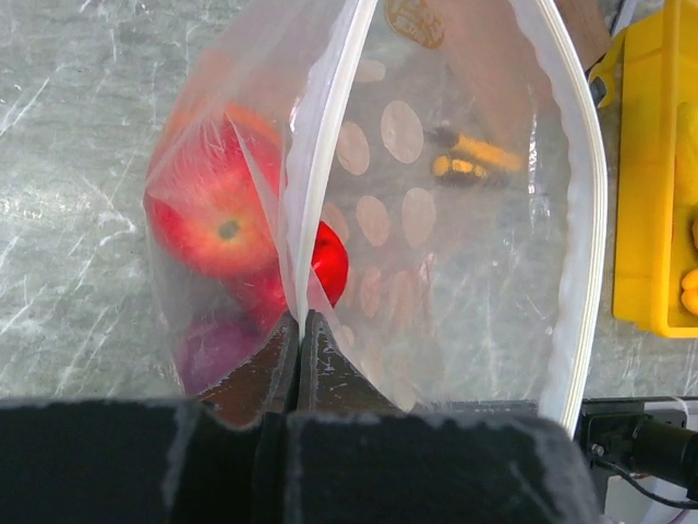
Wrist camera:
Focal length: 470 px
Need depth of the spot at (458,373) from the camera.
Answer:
It's about 0.438 m away.
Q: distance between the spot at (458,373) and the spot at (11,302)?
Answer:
About 0.355 m.
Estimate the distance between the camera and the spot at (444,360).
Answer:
Looks like 0.427 m.
